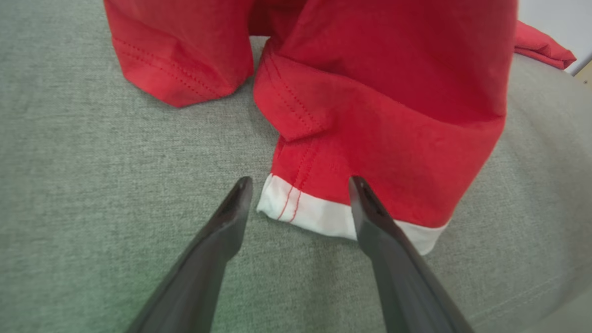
what depth is the surface at (333,150) at
Tell me briefly.

It's about 119 millimetres away.

what depth is the surface at (332,32) at
Tell me briefly.

It's about 99 millimetres away.

what depth is the surface at (312,297) at
Tell me briefly.

It's about 100 millimetres away.

what depth is the surface at (470,229) at
Tell me briefly.

It's about 137 millimetres away.

what depth is the surface at (156,195) at
Tell me briefly.

It's about 98 millimetres away.

